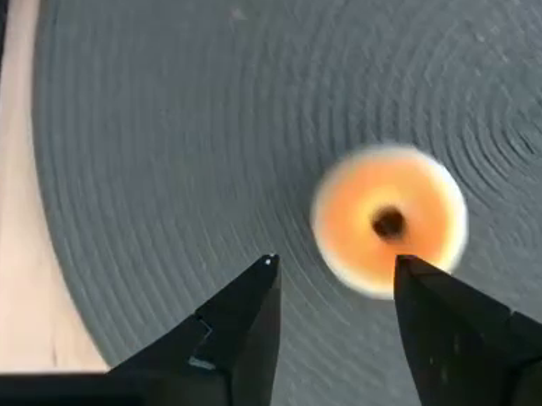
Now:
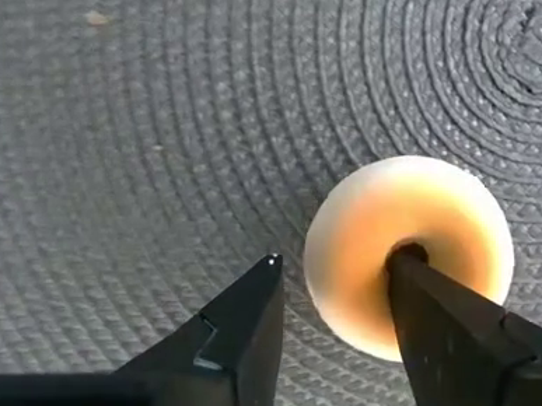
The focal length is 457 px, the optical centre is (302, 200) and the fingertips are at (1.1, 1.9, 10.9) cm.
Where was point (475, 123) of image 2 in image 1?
[486, 165]
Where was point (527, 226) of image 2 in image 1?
[503, 250]
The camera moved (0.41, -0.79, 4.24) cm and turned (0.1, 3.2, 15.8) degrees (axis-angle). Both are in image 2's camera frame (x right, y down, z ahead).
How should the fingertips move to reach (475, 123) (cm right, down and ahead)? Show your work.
In image 1: (486, 165)
Lens distortion: small
Corrected for the turn = (486, 165) rotated by (-0.1, -3.2, -15.8) degrees = (441, 122)
Parallax in x = 441 - 475 = -34 px
Pixels from centre = 441 - 302 = 139 px
Depth = (focal length * move right - pixels from centre * move ahead) / parallax = (457 * 0.41 - 139 * 4.24) / (-34) = (187.37 - 589.36) / (-34) = -401.99 / (-34) = 11.8 cm
Right of the camera = (x - centre x) * depth / focal length = (475 - 302) * 11.8 / 457 = 4.5 cm
Down from the camera = (y - centre y) * depth / focal length = (123 - 200) * 11.8 / 457 = -2.0 cm
From the fingertips = (right, down, depth) - fingertips = (4.5, -2.0, 11.8) - (1.1, 1.9, 10.9) = (3.4, -3.9, 0.9) cm
Would closing now pinch that exact spot? no
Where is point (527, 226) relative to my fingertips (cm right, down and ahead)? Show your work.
In image 1: (503, 250)
Lens distortion: small
Corrected for the turn = (503, 250) rotated by (-0.1, -3.2, -15.8) degrees = (479, 198)
Parallax in x = 479 - 527 = -48 px
Pixels from centre = 479 - 302 = 177 px
Depth = (focal length * move right - pixels from centre * move ahead) / parallax = (457 * 0.41 - 177 * 4.24) / (-48) = (187.37 - 750.48) / (-48) = -563.11 / (-48) = 11.7 cm
Right of the camera = (x - centre x) * depth / focal length = (527 - 302) * 11.7 / 457 = 5.8 cm
Down from the camera = (y - centre y) * depth / focal length = (226 - 200) * 11.7 / 457 = 0.7 cm
From the fingertips = (right, down, depth) - fingertips = (5.8, 0.7, 11.7) - (1.1, 1.9, 10.9) = (4.7, -1.2, 0.8) cm
Would closing now pinch that exact spot? maybe
